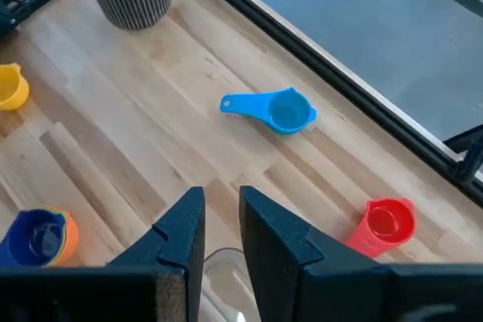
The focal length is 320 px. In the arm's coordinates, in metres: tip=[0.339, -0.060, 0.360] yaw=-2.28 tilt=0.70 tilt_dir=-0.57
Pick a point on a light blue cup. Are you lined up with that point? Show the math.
Light blue cup: at (281, 108)
Where the gripper would land, going straight down: (232, 243)
Gap right in the image ≈ 0.082 m
Gap up in the image ≈ 0.196 m
Image right, in the arm's axes = (cos(yaw), sin(yaw)) = (cos(-2.28), sin(-2.28)) = (-0.651, -0.759)
Image up, in the arm's axes = (-sin(yaw), cos(yaw)) = (0.759, -0.651)
Move = gap right × image right + gap up × image up = 0.082 × (-0.651, -0.759) + 0.196 × (0.759, -0.651) = (0.095, -0.190) m
Target = tip + move = (0.339, -0.060) + (0.095, -0.190) = (0.434, -0.250) m
Distance to move = √(0.095² + (-0.190)²) = 0.212 m
Lined up (within 0.02 m)? 0.212 ≥ 0.02, so no
